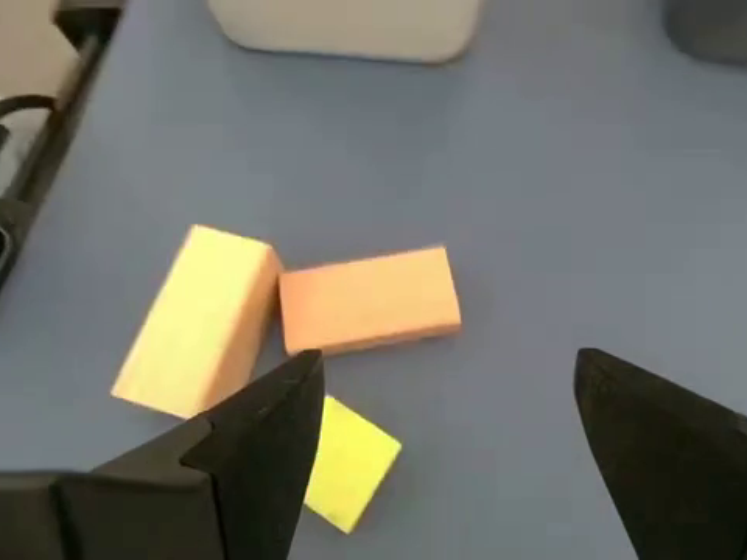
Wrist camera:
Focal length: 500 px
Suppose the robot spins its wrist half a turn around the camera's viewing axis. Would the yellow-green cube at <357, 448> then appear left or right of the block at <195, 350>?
Left.
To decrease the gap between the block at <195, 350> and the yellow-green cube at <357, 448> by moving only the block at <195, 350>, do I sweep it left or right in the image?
Right.
